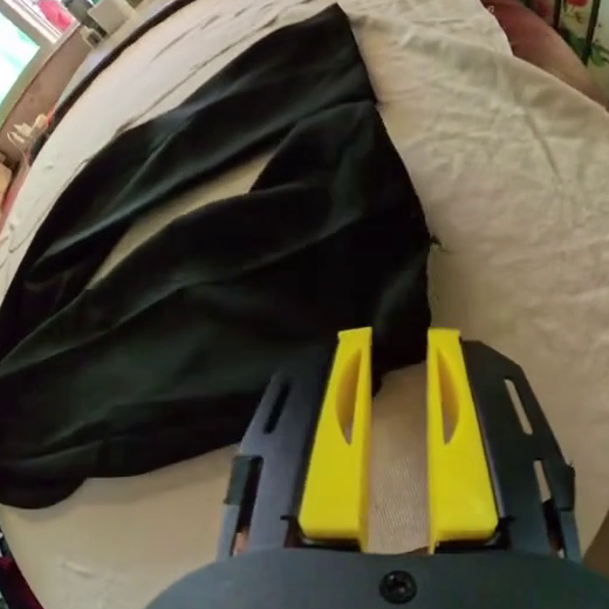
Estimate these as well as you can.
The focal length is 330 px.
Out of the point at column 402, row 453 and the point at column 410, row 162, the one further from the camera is the point at column 410, row 162.
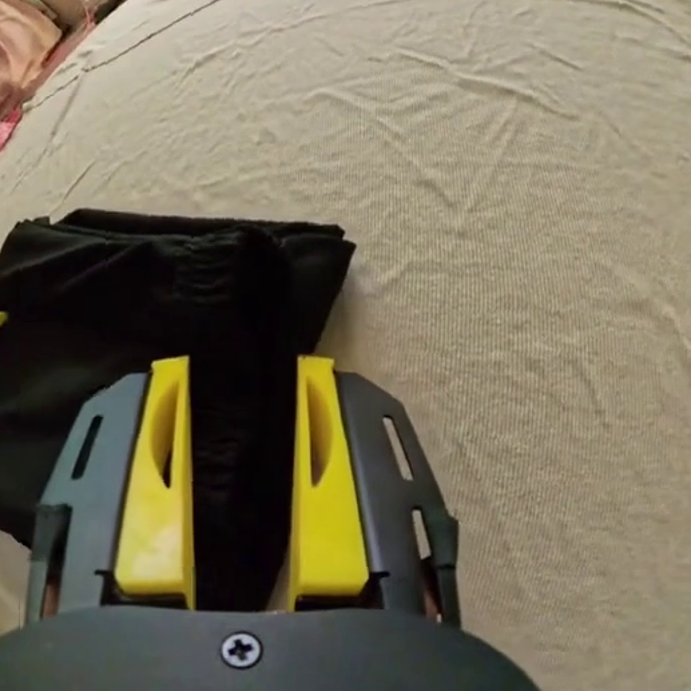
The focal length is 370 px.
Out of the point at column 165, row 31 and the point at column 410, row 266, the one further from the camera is the point at column 165, row 31.
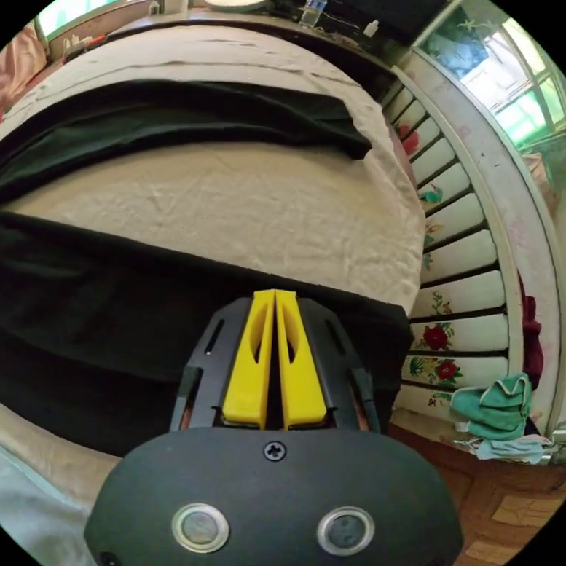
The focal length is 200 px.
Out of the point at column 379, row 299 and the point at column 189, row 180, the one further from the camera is the point at column 379, row 299.
